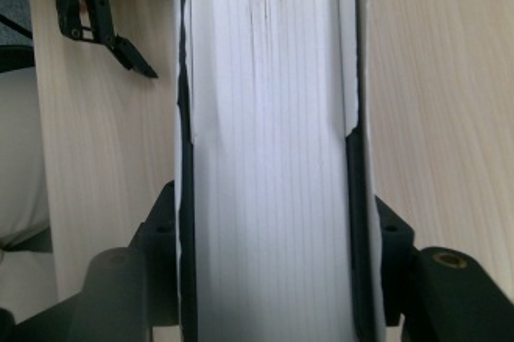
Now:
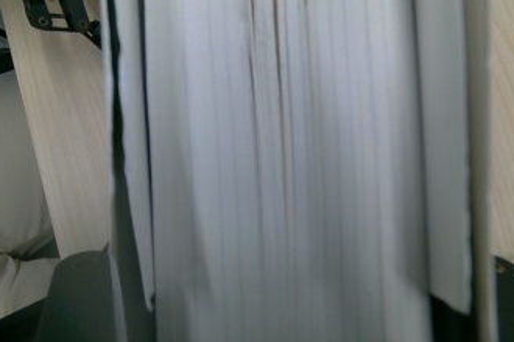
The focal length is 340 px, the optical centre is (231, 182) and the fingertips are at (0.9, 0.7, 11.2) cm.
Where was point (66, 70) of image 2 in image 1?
[84, 79]
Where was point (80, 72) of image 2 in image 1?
[95, 80]
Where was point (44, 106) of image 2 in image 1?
[59, 109]
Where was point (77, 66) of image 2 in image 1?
[94, 75]
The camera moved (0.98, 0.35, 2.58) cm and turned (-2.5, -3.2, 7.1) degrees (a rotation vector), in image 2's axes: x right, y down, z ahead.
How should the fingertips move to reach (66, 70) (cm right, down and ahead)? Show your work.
Same point in image 1: (84, 79)
Lens distortion: small
Without the rotation = (84, 79) rotated by (2.5, 3.2, -7.1) degrees = (92, 83)
Disparity in x = 92 - 66 = 26 px
Pixels from centre = 92 - 231 = -139 px
Depth = (focal length * move right - pixels from centre * move ahead) / disparity = (340 * 0.98 - (-139) * 2.58) / 26 = (333.2 - (-358.62)) / 26 = 691.82 / 26 = 26.6 cm
Right of the camera ≈ -13.1 cm
Down from the camera ≈ -8.9 cm
From the fingertips = (right, down, depth) - fingertips = (-13.1, -8.9, 26.6) - (0.9, 0.7, 11.2) = (-14.0, -9.6, 15.4) cm
Between the fingers? no
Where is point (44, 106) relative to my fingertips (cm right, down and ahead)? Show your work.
Same point in image 1: (59, 109)
Lens distortion: small
Without the rotation = (59, 109) rotated by (2.5, 3.2, -7.1) degrees = (72, 116)
Disparity in x = 72 - 44 = 28 px
Pixels from centre = 72 - 231 = -159 px
Depth = (focal length * move right - pixels from centre * move ahead) / disparity = (340 * 0.98 - (-159) * 2.58) / 28 = (333.2 - (-410.22)) / 28 = 743.42 / 28 = 26.6 cm
Right of the camera = (x - centre x) * depth / focal length = (44 - 231) * 26.6 / 340 = -14.6 cm
Down from the camera = (y - centre y) * depth / focal length = (106 - 182) * 26.6 / 340 = -5.9 cm
From the fingertips = (right, down, depth) - fingertips = (-14.6, -5.9, 26.6) - (0.9, 0.7, 11.2) = (-15.5, -6.6, 15.4) cm
Between the fingers? no
